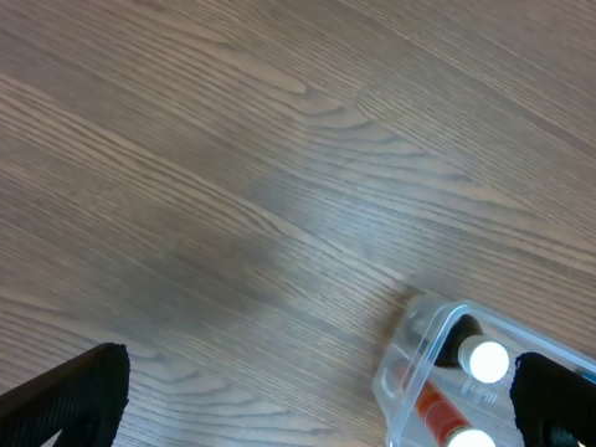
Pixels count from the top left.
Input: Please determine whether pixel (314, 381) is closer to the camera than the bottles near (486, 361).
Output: Nope.
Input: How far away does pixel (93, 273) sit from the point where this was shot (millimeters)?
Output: Roughly 368 millimeters from the viewpoint.
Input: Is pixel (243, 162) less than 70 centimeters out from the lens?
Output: Yep.
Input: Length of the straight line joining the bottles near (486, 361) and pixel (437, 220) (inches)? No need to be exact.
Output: Roughly 6 inches in a straight line.
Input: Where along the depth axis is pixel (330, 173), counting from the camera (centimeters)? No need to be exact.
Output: 38 centimeters from the camera.
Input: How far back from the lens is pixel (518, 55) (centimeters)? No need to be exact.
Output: Looks like 40 centimeters.
